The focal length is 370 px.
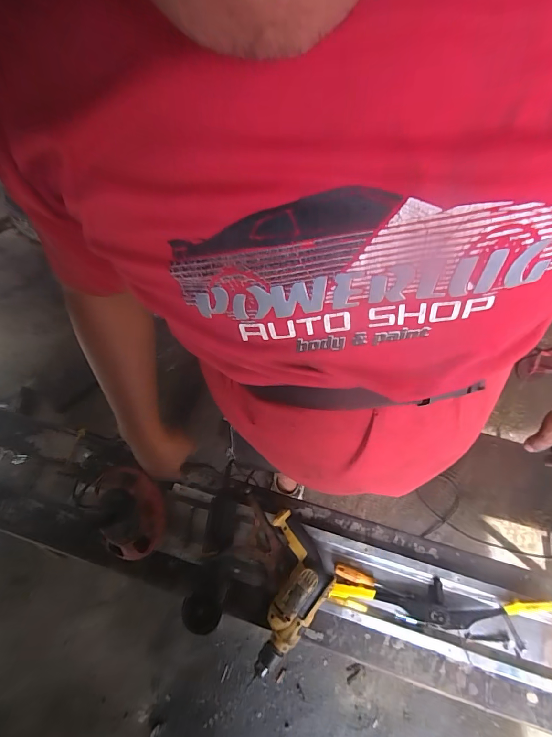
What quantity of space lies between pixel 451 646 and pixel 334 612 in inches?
9.33

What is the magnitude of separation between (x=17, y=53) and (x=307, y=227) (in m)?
0.17

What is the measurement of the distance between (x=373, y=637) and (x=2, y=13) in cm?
99.2

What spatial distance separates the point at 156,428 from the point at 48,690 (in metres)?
1.15

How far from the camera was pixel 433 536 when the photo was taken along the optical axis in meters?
1.26

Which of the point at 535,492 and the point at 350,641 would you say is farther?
the point at 535,492

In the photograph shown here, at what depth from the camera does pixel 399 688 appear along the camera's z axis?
111.7 cm

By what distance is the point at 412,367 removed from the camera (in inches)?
10.50

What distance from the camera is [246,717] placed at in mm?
1101

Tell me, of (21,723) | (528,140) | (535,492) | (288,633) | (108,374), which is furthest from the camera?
(535,492)

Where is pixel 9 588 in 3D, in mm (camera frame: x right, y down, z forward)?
(-928, 764, 1291)

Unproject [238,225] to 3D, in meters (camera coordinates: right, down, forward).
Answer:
(-0.021, -0.077, 0.202)

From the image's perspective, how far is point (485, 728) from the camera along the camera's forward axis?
3.549 feet

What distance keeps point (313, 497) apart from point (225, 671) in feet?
1.91

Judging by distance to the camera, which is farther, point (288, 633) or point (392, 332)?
point (288, 633)

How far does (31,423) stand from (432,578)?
1431 mm

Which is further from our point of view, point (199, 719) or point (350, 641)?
point (199, 719)

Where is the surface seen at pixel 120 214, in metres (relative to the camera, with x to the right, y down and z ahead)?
(-0.092, -0.091, 0.219)

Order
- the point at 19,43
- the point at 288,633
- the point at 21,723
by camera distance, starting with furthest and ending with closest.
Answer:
the point at 21,723
the point at 288,633
the point at 19,43

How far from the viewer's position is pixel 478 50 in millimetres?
143

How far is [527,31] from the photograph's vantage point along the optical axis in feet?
0.46

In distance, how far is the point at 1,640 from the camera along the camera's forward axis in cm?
120.5

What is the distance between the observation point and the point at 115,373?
496 millimetres
